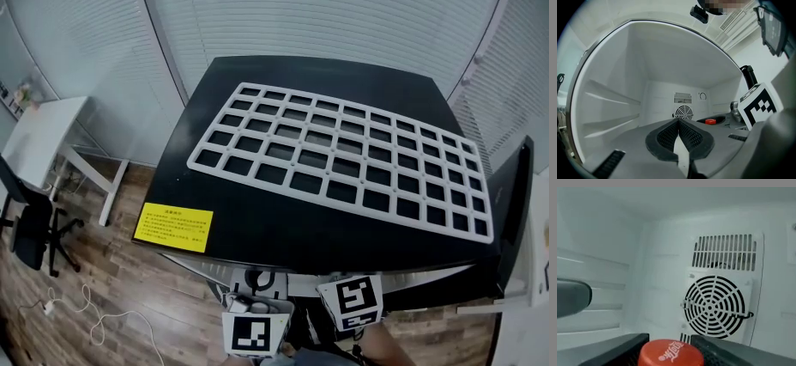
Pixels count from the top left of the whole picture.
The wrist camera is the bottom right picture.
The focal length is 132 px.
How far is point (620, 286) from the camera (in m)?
0.251
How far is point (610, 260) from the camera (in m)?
0.230
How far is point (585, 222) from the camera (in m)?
0.188
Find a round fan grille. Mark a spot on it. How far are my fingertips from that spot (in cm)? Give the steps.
Where the fingertips would meet: at (662, 331), depth ~ 10.7 cm
Round fan grille: at (717, 305), depth ~ 15.7 cm
Ahead = object depth - fingertip depth = 15.7 - 10.7 = 5.0 cm
Right of the fingertips ~ 6.5 cm
Down from the fingertips ~ -0.7 cm
Straight-line distance = sqrt(ahead**2 + right**2 + down**2) = sqrt(5.0**2 + 6.5**2 + (-0.7)**2) = 8.2 cm
